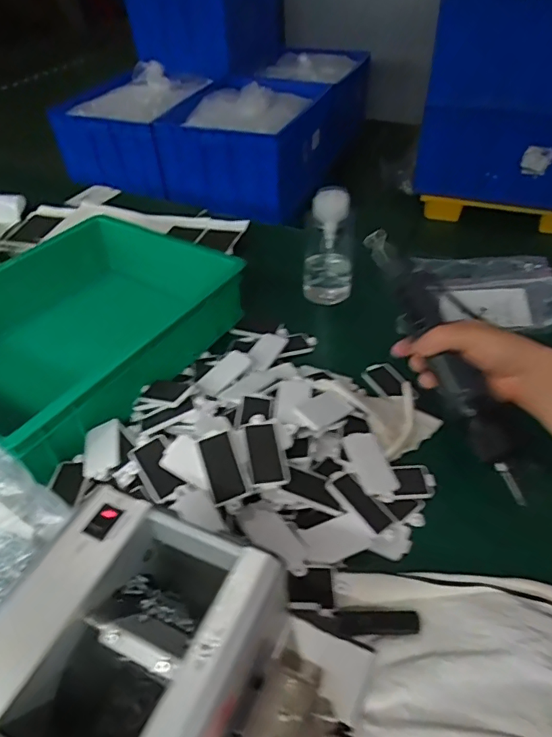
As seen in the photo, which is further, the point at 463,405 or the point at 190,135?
the point at 190,135

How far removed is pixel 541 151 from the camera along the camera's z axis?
1.953 m

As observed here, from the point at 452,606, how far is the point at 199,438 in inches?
9.21

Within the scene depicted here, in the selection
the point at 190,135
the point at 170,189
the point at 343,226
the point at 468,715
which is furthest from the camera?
the point at 170,189

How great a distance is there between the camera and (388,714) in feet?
1.076

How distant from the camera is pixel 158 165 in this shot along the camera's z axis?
1906 mm

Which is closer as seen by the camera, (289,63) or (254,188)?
(254,188)

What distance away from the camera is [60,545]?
0.890 feet

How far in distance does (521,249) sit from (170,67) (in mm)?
1770

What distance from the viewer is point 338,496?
42.3 centimetres

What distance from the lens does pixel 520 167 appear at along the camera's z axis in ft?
6.570

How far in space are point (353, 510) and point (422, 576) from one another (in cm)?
7.1

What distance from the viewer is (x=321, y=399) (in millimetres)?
485

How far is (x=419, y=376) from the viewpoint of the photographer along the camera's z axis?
521mm

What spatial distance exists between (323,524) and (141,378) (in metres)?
0.247

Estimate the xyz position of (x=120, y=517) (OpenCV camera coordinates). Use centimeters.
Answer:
(-8.8, 8.4, 28.2)

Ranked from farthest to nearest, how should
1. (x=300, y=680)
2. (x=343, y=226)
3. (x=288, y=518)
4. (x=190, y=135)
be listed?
(x=190, y=135), (x=343, y=226), (x=288, y=518), (x=300, y=680)

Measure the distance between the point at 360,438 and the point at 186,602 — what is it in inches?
8.54

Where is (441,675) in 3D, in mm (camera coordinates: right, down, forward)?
(114, 212, 346)

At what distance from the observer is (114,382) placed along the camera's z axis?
508 mm

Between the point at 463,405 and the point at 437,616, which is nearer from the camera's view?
the point at 437,616

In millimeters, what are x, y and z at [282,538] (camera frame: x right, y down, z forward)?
(5, 134, 395)

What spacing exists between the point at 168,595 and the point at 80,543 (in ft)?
0.280
